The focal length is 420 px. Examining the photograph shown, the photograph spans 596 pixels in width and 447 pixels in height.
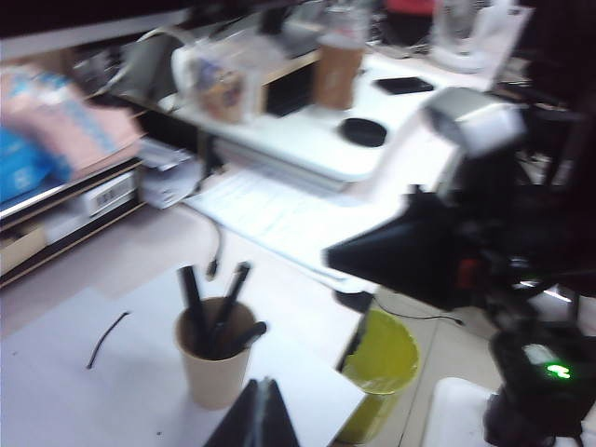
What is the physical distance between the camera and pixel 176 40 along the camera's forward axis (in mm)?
828

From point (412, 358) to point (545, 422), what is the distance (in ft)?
2.429

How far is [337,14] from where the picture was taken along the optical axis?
80.2 centimetres

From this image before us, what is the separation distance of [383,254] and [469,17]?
149.0cm

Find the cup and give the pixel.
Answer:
[216, 358]

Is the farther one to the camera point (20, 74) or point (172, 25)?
point (172, 25)

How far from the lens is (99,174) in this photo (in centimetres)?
52.6

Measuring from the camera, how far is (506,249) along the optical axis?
9.84 inches

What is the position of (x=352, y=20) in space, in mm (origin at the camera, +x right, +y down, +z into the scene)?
(88, -383, 799)

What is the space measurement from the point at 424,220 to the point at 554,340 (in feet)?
0.699

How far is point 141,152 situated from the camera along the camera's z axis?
23.33 inches

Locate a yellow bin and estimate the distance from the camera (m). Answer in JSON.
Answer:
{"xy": [382, 364], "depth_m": 1.158}

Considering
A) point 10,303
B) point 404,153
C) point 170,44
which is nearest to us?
point 10,303

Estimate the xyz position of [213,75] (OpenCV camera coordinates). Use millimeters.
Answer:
(-167, -270, 769)

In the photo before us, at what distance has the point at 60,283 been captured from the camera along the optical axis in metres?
0.524

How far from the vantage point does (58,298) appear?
505mm

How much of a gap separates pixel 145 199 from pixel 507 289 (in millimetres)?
514

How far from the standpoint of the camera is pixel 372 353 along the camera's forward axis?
46.33 inches

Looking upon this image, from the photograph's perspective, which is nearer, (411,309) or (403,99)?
(403,99)
